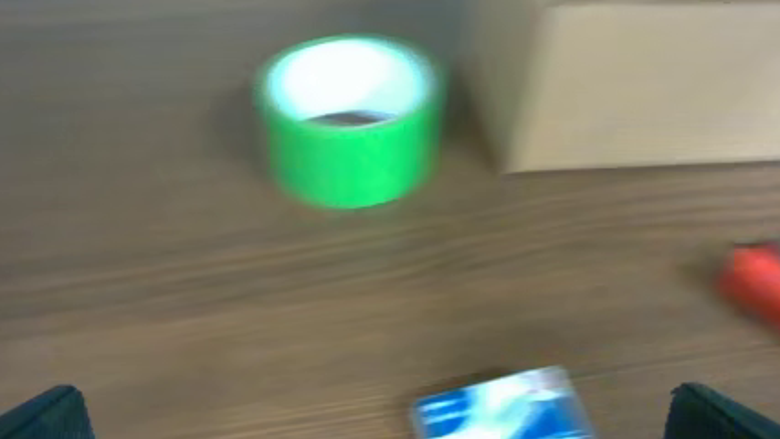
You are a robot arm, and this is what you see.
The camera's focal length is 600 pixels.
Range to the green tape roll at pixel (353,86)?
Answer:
14 inches
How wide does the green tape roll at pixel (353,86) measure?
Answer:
3 inches
